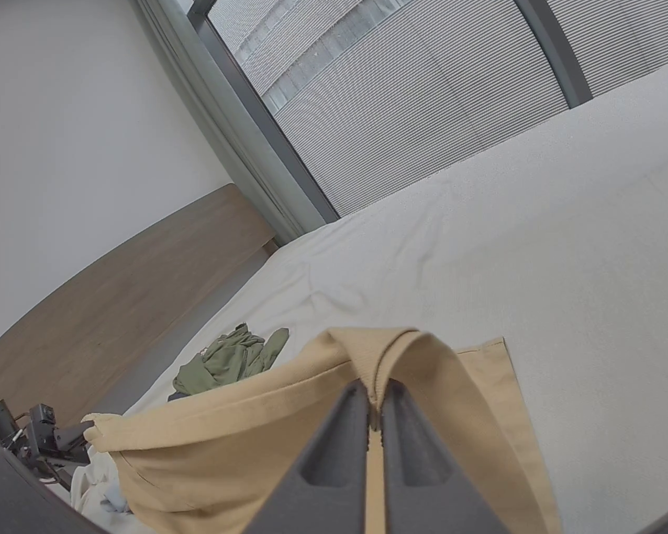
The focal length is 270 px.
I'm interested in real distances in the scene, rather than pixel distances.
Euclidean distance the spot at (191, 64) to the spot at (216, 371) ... 1607 millimetres
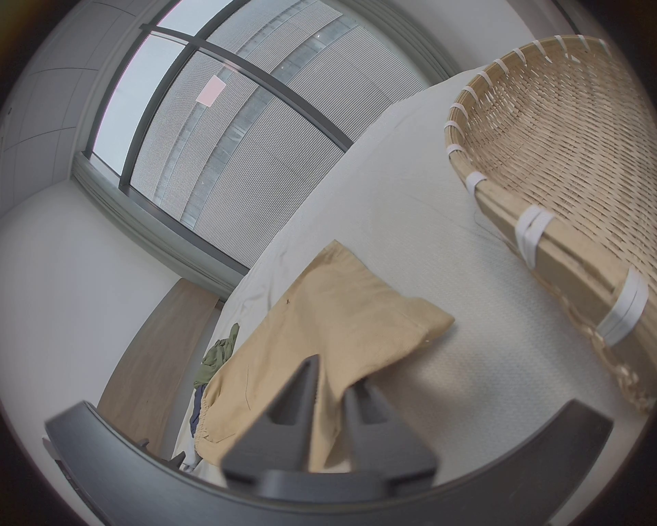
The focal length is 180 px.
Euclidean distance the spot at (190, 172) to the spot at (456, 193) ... 1795 millimetres
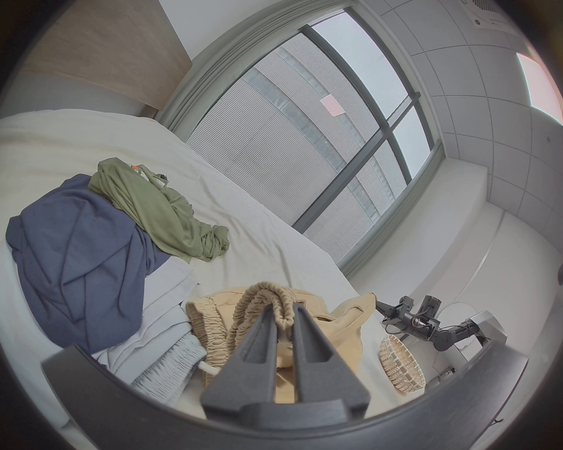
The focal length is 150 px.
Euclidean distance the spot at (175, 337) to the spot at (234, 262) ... 236 millimetres
